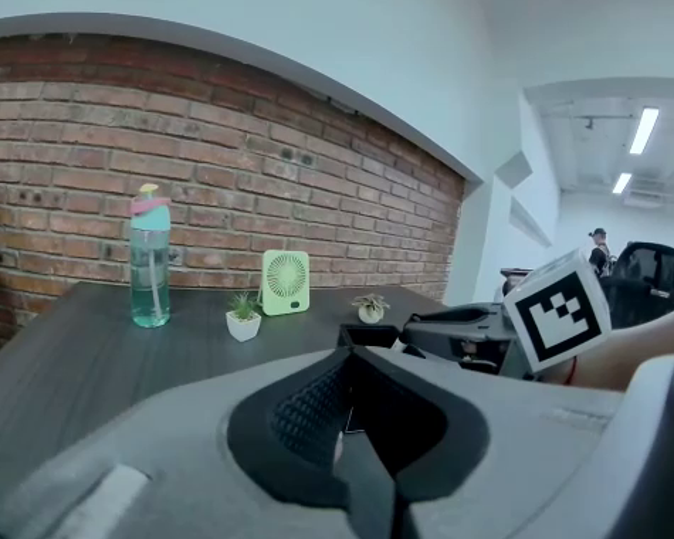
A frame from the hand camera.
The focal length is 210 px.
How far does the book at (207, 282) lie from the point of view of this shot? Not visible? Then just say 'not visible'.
not visible
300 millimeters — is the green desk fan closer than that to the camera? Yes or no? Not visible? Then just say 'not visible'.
no
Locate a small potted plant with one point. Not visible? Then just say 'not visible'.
(244, 318)
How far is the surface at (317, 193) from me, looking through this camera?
706 millimeters
